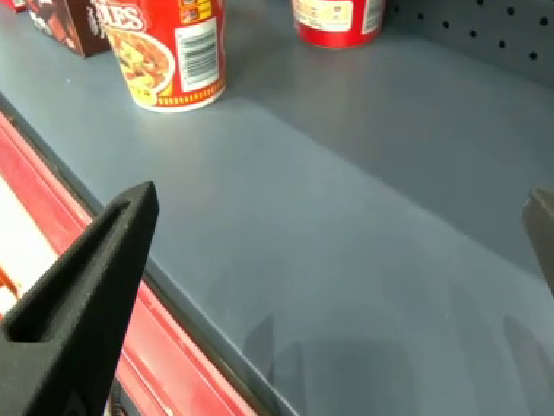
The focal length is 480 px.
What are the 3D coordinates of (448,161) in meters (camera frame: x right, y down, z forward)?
(0.092, -0.025, 0.249)

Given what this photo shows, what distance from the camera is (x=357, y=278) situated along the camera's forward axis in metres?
0.20

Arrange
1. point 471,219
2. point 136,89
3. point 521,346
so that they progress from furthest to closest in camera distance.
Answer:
point 136,89 → point 471,219 → point 521,346

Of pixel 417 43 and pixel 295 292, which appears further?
pixel 417 43

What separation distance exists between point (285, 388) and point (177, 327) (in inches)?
2.09

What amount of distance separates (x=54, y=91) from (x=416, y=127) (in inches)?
9.31

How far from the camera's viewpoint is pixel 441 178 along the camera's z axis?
0.784 feet

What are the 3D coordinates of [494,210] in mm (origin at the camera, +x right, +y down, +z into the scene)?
(105, 1, 223)

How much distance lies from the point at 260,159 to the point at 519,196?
0.14 meters

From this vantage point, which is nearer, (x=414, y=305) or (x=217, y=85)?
(x=414, y=305)

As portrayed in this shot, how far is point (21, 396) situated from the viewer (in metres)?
0.07

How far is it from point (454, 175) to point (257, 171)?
0.336ft

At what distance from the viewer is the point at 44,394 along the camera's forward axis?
70 millimetres

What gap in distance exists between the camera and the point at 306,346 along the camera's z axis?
17.9 cm

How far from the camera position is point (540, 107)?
11.06 inches

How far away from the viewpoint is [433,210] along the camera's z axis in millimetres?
223

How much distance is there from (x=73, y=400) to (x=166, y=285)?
0.13 meters

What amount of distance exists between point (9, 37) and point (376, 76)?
0.30m

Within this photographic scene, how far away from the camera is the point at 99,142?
28.0 cm

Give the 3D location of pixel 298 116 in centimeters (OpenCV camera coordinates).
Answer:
(1.3, -5.6, 29.0)

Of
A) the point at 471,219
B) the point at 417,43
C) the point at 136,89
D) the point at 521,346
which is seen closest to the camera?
the point at 521,346

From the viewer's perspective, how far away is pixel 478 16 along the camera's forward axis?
0.36m
